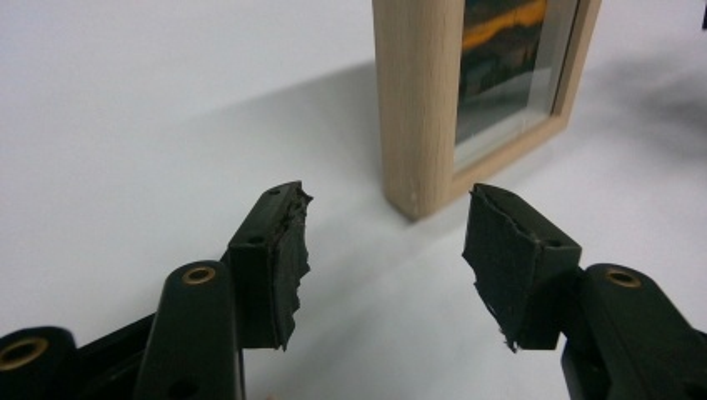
Q1. What depth would a depth sensor at the camera report for the spot at pixel (457, 50)?
A1. about 0.129 m

Q2. What's the camera depth reading for the spot at pixel (204, 109)?
A2. about 0.201 m

Q3. ok so the spot at pixel (641, 260) and the spot at pixel (245, 277), which one is further away from the camera in this shot
A3. the spot at pixel (641, 260)

Q4. Where along the depth axis is the spot at pixel (481, 350), counting from the camera?
A4. about 0.145 m

